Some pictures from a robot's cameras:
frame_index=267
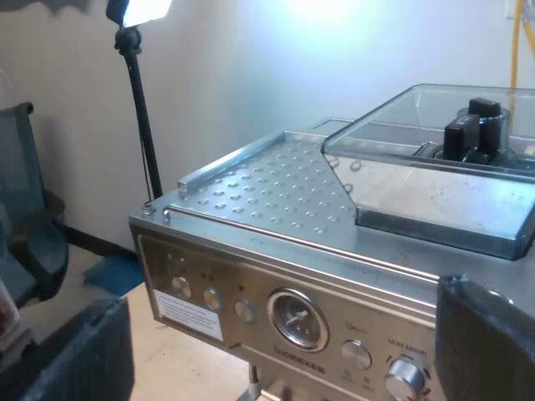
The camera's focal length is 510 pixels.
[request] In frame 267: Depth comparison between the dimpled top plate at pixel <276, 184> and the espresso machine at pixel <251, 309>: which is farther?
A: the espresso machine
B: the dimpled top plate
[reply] B
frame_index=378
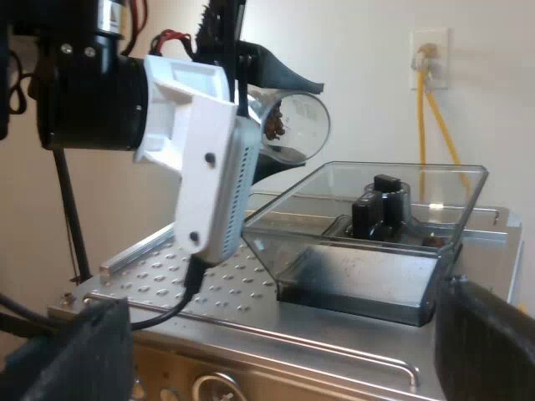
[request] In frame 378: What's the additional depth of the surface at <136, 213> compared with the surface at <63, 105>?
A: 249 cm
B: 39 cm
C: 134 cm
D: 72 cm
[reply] C
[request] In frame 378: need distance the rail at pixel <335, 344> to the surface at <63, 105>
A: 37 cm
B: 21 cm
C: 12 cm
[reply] B
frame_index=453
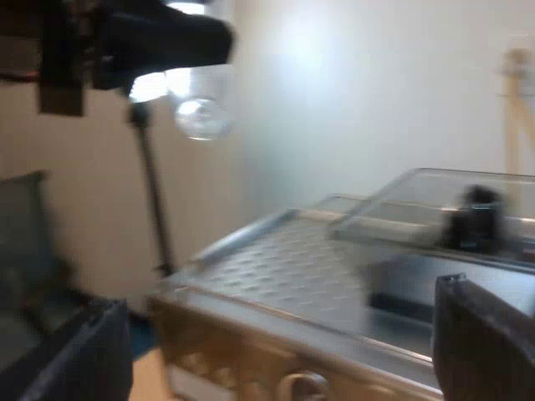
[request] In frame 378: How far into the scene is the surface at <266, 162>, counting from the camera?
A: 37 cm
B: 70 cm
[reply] A
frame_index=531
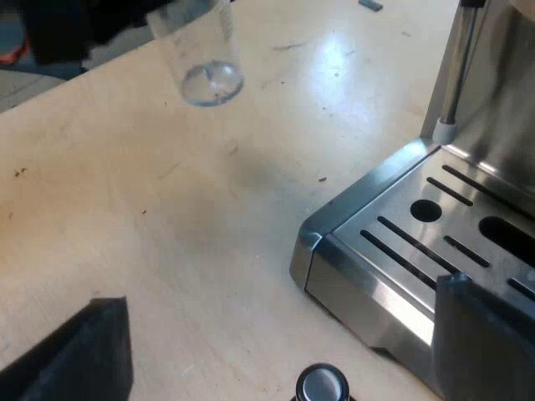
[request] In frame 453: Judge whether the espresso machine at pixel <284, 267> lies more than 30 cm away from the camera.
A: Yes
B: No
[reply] A
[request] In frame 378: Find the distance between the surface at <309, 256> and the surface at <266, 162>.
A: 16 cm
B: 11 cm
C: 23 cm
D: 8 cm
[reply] D
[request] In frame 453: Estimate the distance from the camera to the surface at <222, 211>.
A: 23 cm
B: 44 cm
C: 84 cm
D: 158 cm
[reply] D
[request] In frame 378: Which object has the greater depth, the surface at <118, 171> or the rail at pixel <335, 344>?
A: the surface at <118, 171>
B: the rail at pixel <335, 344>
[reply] A
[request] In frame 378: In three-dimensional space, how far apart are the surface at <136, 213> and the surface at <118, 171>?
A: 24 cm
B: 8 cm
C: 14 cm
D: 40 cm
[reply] C
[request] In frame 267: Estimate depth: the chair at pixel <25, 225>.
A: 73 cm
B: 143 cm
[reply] B
